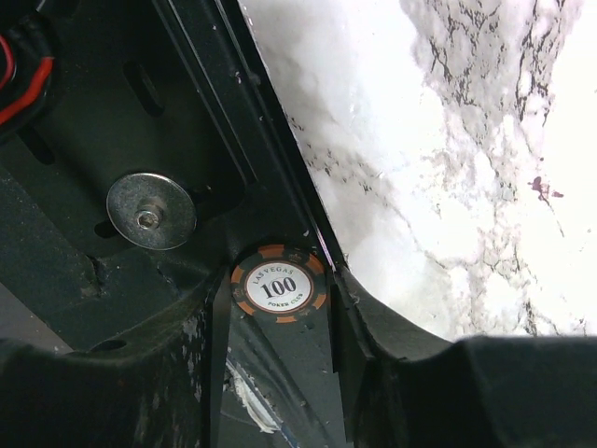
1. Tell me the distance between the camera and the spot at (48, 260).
141 millimeters.
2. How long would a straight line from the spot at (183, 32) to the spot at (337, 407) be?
187 millimeters.
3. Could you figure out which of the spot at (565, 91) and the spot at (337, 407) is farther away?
The spot at (337, 407).
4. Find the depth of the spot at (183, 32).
101 millimeters.
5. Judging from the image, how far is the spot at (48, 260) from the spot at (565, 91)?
192 millimeters.
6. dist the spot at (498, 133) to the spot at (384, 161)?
38 millimeters.
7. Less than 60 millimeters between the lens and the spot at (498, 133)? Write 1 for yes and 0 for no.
0
